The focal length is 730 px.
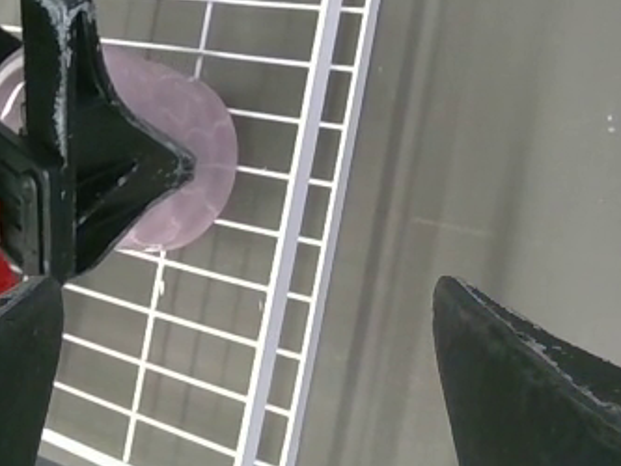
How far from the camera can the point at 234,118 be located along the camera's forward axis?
396mm

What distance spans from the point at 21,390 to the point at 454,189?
0.869 ft

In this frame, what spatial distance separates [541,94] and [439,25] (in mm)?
60

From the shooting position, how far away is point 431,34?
35.8 centimetres

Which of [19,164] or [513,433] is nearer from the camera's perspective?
[513,433]

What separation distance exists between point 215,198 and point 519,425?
11.04 inches

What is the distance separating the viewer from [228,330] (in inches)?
15.51

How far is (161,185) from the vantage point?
0.278m

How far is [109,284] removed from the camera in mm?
423

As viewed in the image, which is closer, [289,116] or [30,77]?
[30,77]

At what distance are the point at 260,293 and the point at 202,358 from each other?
5.0cm

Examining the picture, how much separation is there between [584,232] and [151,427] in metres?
0.249

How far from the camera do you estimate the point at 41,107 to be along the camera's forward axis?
0.208 meters

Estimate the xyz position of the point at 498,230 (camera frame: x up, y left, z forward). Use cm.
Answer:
(0.2, -8.7, 34.6)

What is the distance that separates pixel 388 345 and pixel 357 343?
0.016m

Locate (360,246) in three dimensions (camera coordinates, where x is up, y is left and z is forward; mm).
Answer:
(-7, -25, 369)

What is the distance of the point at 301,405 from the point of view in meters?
0.344

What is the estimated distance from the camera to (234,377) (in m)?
0.393

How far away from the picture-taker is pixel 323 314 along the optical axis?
37.6 cm

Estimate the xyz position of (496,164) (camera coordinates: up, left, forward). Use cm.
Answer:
(3.2, -8.7, 34.6)

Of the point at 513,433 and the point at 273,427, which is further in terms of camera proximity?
the point at 273,427

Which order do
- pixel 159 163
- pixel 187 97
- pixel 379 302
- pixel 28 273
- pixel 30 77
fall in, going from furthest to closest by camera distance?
pixel 379 302 > pixel 187 97 > pixel 159 163 > pixel 28 273 > pixel 30 77

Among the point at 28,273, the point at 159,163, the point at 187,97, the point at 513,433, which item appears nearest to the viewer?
the point at 513,433
